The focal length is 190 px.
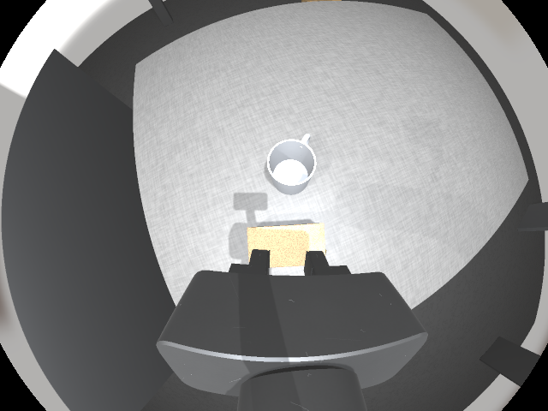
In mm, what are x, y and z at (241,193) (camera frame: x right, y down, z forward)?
(-68, -25, 401)

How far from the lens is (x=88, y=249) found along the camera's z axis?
1.098 feet

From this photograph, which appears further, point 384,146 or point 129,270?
point 129,270

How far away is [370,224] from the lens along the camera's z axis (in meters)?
0.376

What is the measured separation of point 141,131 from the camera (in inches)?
17.33

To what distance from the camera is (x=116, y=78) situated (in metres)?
1.378

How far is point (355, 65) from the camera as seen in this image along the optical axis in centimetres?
41.8

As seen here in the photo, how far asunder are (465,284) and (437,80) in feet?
5.340

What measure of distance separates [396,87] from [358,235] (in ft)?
1.474

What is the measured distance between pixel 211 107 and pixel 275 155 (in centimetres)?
24.9

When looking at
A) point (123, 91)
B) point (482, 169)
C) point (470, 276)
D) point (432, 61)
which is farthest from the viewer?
point (123, 91)

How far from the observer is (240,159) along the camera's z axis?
16.08 inches

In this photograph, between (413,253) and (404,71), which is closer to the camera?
(413,253)

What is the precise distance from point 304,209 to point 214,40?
641mm

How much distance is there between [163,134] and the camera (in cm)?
43.2

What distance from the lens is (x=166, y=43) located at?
136.3 cm

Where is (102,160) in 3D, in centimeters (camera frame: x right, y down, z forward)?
(-61.4, -16.1, 47.3)
